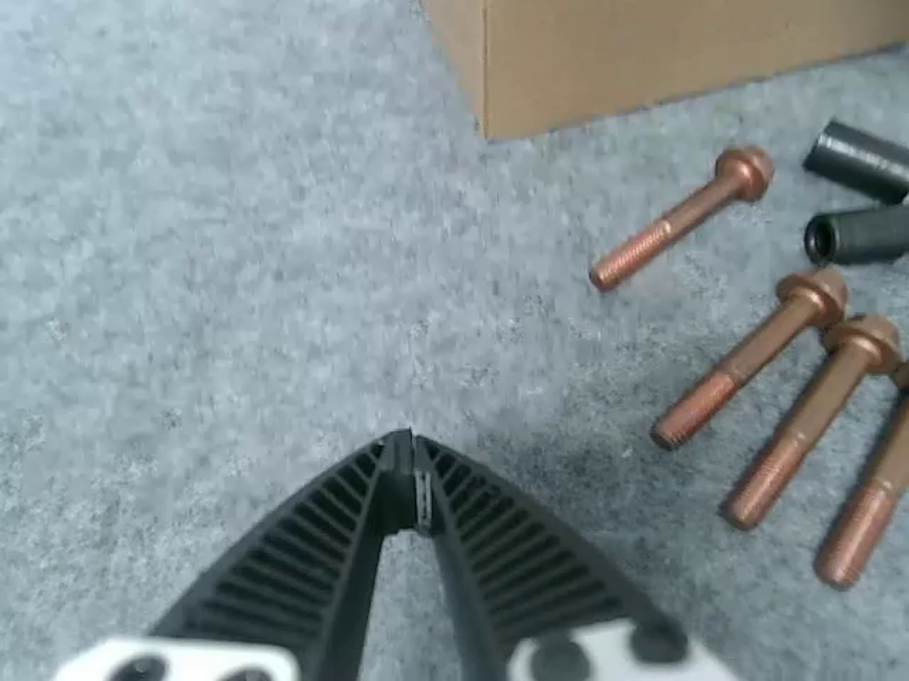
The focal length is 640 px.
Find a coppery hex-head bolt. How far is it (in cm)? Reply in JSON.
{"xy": [743, 178], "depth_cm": 21.8}
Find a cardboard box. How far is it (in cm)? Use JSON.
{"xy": [541, 64], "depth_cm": 22.3}
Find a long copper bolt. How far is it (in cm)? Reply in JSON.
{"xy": [850, 545], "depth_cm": 16.1}
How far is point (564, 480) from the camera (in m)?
0.181
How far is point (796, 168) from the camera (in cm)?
23.5
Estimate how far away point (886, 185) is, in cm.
21.7
